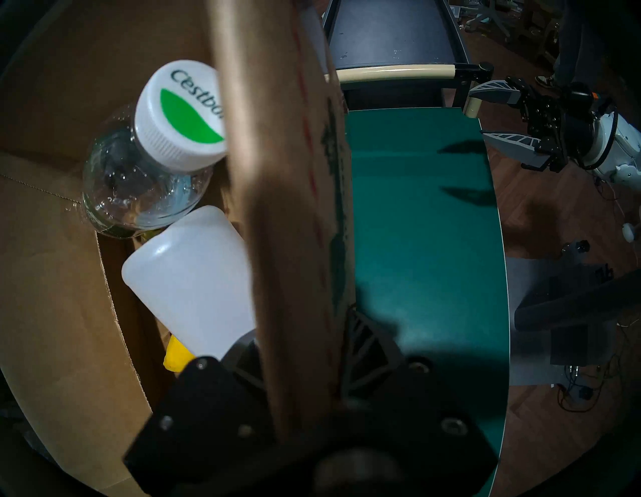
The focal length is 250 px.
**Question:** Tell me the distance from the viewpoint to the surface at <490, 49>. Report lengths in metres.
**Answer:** 1.693 metres.

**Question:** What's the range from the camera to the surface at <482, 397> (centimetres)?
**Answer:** 30.9 centimetres.

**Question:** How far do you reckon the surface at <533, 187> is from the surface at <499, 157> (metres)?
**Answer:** 0.240 metres.

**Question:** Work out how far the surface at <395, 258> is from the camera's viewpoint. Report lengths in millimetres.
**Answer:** 409 millimetres.

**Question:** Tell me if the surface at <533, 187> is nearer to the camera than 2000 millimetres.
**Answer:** Yep.

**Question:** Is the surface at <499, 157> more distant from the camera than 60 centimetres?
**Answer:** Yep.

